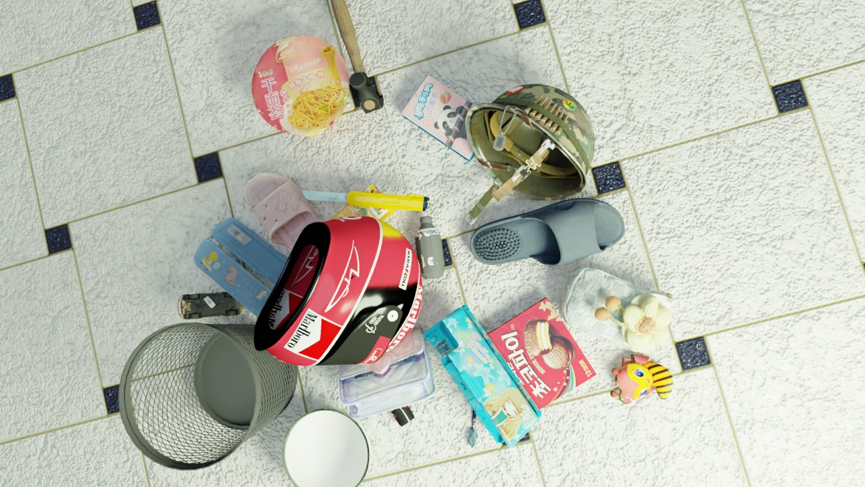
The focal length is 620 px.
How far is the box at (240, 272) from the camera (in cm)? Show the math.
Opposite edges: (200, 242), (268, 296)
Real span ≈ 15.8 cm
Apparent span = √((268 - 200)² + (296 - 242)²) = 87 px
Distance = focal length × real span / apparent span = 620 × 15.8 / 87 = 112.6 cm
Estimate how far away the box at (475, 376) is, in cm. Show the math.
Opposite edges: (442, 318), (523, 437)
Real span ≈ 23.4 cm
Apparent span = √((523 - 442)² + (437 - 318)²) = 144 px
Distance = focal length × real span / apparent span = 620 × 23.4 / 144 = 100.8 cm
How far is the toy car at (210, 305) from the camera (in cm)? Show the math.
Opposite edges: (177, 309), (241, 304)
Real span ≈ 11.8 cm
Apparent span = √((241 - 177)² + (309 - 304)²) = 64 px
Distance = focal length × real span / apparent span = 620 × 11.8 / 64 = 114.3 cm
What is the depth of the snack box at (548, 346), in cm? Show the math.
Opposite edges: (517, 315), (566, 392)
Real span ≈ 15.9 cm
Apparent span = √((566 - 517)² + (392 - 315)²) = 91 px
Distance = focal length × real span / apparent span = 620 × 15.9 / 91 = 108.3 cm
